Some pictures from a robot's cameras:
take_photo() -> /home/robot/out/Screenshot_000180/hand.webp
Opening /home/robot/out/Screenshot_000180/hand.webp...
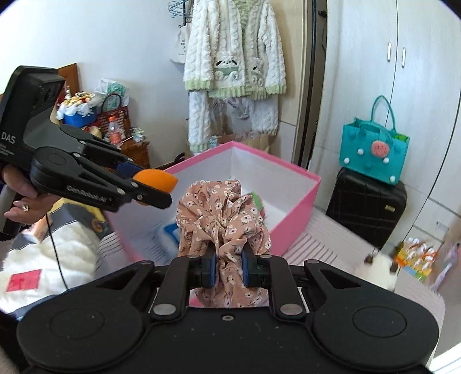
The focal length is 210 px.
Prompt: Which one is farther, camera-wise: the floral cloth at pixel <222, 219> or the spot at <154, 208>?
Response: spot at <154, 208>

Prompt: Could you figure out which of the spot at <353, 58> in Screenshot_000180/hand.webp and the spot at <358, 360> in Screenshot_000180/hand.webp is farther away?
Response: spot at <353, 58> in Screenshot_000180/hand.webp

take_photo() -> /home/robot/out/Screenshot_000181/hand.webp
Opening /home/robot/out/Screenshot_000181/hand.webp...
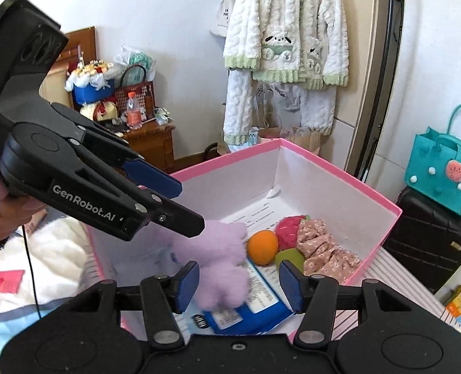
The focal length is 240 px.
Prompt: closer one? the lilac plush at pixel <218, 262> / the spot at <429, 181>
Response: lilac plush at pixel <218, 262>

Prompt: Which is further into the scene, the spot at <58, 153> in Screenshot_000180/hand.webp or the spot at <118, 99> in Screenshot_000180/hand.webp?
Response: spot at <118, 99> in Screenshot_000180/hand.webp

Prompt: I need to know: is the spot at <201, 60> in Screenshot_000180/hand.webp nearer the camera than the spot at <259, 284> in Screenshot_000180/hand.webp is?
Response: no

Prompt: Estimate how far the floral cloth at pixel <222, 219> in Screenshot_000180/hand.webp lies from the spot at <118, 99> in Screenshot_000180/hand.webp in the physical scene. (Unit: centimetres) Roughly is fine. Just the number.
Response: 132

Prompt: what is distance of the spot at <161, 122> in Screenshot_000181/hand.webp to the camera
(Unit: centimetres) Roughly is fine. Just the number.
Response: 108

